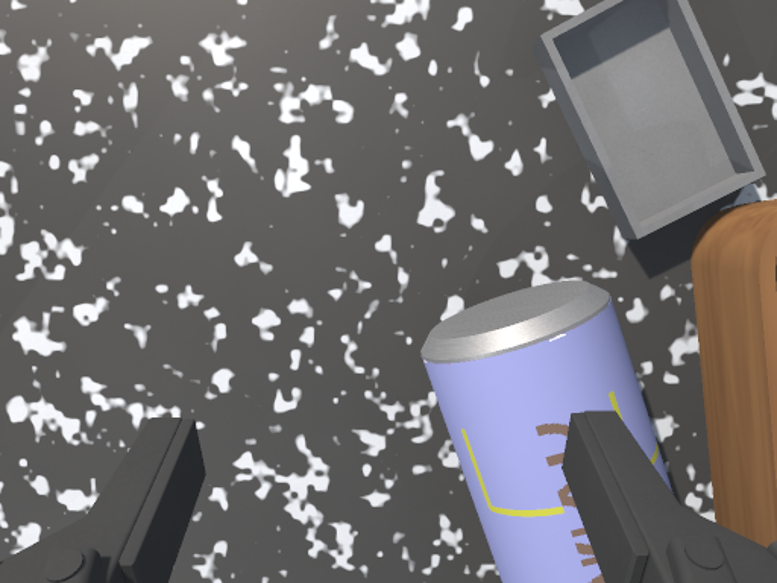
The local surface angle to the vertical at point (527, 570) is 46 degrees.
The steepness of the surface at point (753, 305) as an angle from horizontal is 90 degrees.
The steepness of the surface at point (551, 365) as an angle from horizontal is 5 degrees.
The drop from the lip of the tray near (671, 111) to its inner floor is 1.0 centimeters.
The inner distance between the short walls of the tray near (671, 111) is 6.0 centimeters.
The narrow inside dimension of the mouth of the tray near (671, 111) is 3.5 centimeters.
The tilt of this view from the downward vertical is 7 degrees.
